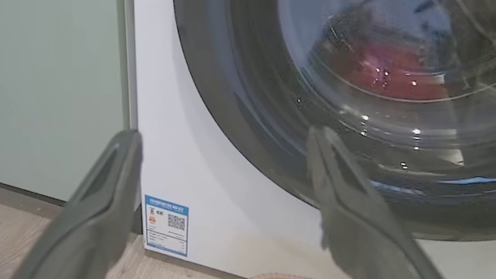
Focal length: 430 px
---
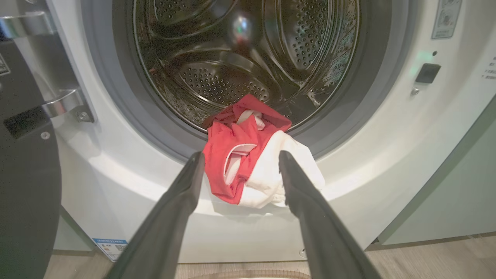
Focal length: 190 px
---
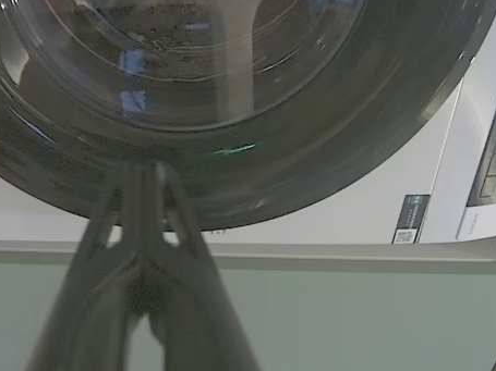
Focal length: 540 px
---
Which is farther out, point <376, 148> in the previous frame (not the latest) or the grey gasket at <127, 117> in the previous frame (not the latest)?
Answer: point <376, 148> in the previous frame (not the latest)
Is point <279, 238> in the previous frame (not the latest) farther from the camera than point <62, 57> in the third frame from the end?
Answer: no
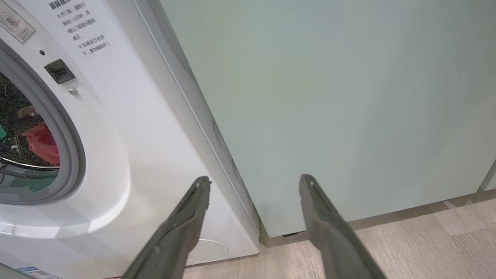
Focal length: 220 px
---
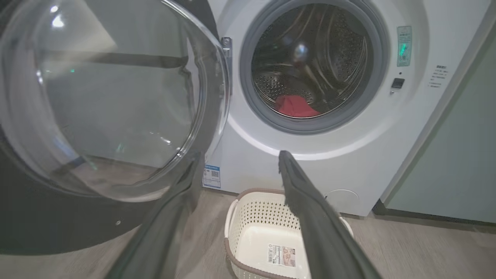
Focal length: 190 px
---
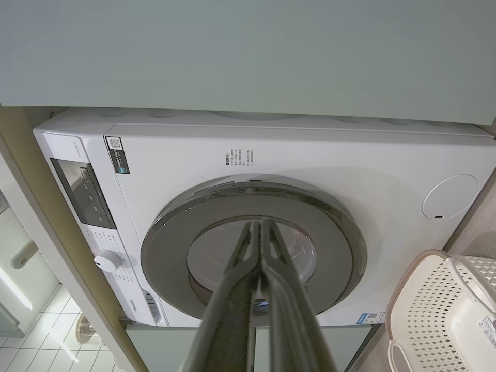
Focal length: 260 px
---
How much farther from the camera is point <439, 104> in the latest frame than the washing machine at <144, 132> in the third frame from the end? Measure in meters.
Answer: 0.114
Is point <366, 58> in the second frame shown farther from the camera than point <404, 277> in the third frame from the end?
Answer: no
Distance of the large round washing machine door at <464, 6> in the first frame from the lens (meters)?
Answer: 0.381
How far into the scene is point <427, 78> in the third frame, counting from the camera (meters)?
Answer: 0.453
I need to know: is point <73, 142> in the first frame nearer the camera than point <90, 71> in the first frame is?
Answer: no
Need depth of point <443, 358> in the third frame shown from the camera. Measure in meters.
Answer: 0.732
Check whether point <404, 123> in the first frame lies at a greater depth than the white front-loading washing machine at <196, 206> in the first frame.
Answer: no
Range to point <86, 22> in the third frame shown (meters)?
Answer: 0.444
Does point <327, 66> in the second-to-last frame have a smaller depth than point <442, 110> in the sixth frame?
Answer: no
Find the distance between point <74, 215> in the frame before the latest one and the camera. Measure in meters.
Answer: 0.239
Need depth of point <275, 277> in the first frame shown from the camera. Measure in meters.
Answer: 0.520
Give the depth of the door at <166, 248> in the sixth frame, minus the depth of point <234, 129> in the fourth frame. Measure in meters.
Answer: 0.244
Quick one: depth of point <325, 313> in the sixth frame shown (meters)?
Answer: 0.700
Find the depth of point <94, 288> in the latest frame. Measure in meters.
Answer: 0.659
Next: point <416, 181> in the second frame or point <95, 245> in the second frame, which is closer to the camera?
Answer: point <416, 181> in the second frame
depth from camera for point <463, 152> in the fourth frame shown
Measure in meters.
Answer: 0.325
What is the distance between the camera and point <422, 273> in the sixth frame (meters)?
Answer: 0.504
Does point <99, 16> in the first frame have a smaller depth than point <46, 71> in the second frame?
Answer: no
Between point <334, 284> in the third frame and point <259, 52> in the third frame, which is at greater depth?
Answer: point <334, 284> in the third frame
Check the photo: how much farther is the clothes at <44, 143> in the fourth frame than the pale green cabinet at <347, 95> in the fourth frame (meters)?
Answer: 0.059
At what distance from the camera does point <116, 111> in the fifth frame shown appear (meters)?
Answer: 0.257
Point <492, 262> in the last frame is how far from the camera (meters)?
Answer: 0.405
